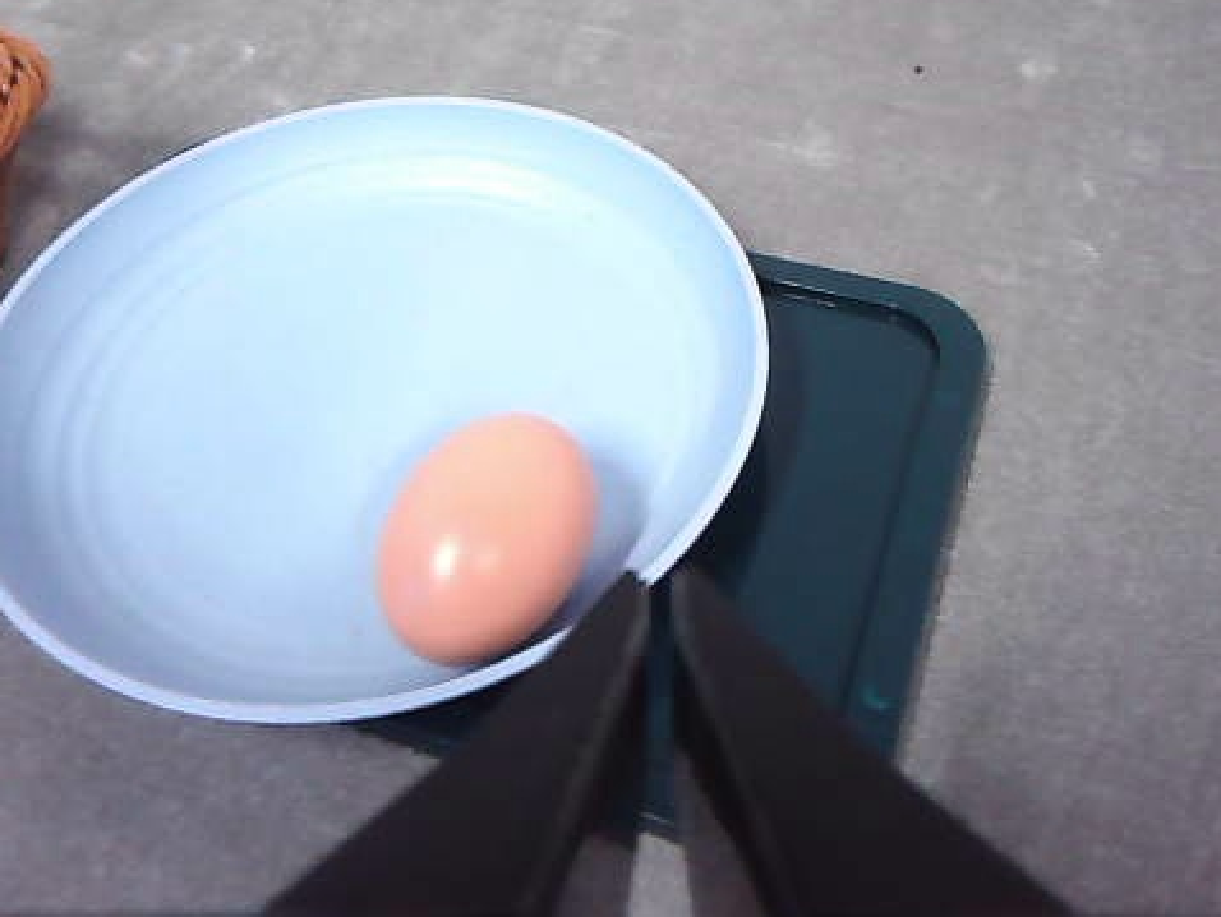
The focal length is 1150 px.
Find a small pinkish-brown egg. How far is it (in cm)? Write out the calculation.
Pixel: (489, 527)
Endpoints: (427, 657), (546, 420)
Span in the image = sqrt((546 - 427)**2 + (657 - 420)**2) = 265 px
True span ~ 5.6 cm
Distance from the camera = focal length * true span / span in the image = 1150 * 5.6 / 265 = 24.3 cm
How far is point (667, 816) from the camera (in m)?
0.24
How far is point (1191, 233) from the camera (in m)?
0.35
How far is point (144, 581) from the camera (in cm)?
27.1
